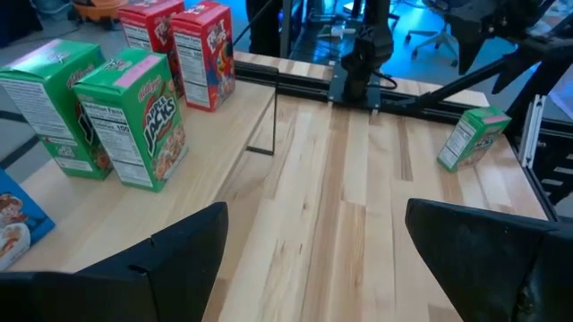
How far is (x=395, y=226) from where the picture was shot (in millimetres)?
477

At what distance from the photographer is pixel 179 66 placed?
1.281 feet

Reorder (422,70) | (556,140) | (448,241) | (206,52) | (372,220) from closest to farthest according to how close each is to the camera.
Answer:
(448,241), (206,52), (372,220), (556,140), (422,70)

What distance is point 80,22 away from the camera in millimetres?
2945

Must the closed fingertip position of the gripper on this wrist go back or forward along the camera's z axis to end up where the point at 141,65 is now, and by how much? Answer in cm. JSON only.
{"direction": "forward", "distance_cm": 13.6}

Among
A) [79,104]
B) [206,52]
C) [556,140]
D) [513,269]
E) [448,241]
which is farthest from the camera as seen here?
[556,140]

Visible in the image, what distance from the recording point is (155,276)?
6.1 cm

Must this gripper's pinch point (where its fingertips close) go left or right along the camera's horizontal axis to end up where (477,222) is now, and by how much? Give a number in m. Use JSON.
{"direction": "right", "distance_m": 0.039}

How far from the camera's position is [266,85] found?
0.479 meters

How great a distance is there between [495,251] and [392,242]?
0.418m

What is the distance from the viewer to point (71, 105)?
25.1 centimetres

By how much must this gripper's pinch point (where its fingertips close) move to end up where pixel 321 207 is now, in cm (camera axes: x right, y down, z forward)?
(4.5, 5.5, 38.4)

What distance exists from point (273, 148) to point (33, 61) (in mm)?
394

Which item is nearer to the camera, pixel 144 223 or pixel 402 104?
pixel 144 223

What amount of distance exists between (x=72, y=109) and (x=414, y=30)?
148.27 inches

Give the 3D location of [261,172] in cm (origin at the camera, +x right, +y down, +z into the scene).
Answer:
(-5.1, 1.6, 54.0)

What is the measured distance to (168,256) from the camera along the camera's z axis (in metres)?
0.066

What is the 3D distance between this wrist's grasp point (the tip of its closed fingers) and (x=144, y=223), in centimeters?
22.8

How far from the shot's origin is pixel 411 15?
11.849ft

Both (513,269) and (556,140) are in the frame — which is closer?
(513,269)

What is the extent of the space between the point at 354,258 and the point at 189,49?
361mm

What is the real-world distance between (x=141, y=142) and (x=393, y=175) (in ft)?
1.485

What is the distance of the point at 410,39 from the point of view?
3330 mm

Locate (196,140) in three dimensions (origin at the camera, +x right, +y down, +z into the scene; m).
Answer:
(-0.118, -0.029, 0.367)

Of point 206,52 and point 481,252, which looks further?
point 206,52

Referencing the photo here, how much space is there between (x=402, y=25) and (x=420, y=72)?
3.859ft

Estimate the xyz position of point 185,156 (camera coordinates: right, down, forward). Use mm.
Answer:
(-124, -8, 346)
